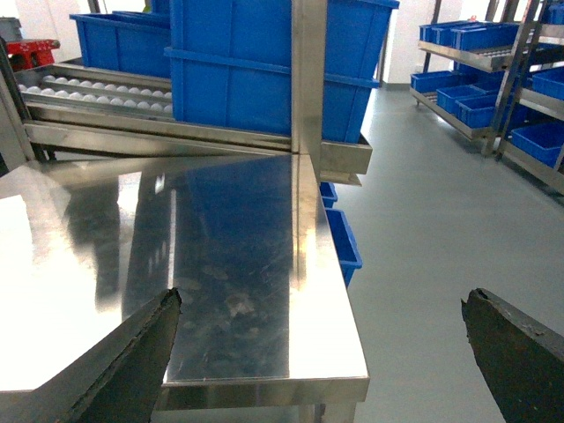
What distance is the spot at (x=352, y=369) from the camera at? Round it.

About 31 centimetres.

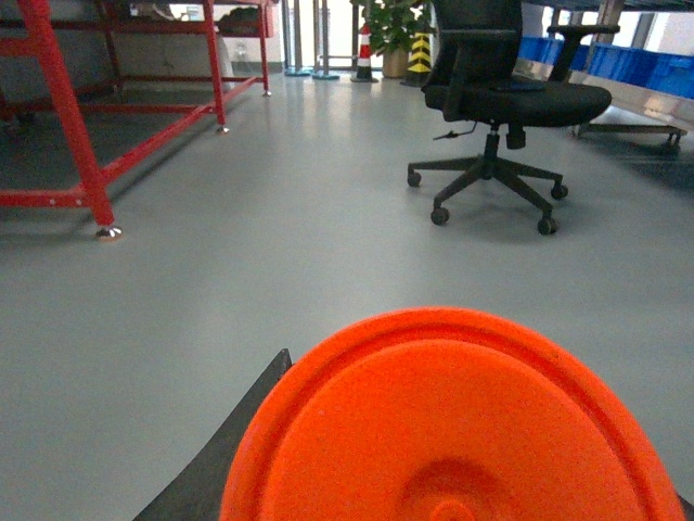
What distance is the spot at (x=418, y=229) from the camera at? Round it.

About 151 centimetres.

